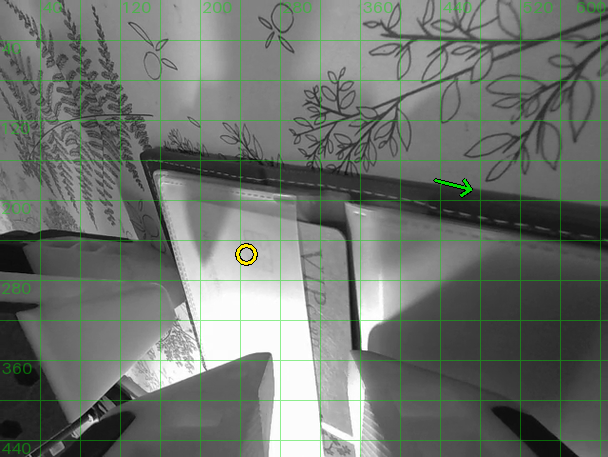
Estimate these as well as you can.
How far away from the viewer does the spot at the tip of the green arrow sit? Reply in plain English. 0.069 meters or so.
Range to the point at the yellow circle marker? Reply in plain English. 0.114 meters or so.
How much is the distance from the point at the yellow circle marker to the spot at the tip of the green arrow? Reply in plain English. They're about 0.068 meters apart.
